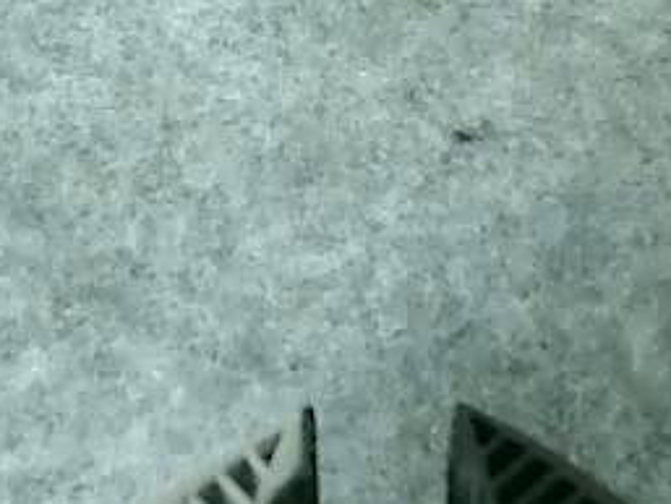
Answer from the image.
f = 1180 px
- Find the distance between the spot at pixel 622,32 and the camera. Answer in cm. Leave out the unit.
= 15.9
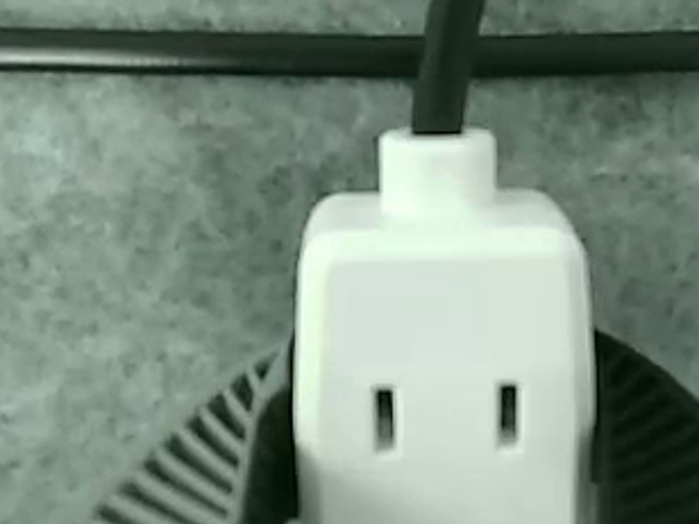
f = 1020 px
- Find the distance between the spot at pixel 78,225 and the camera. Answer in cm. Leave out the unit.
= 13.2
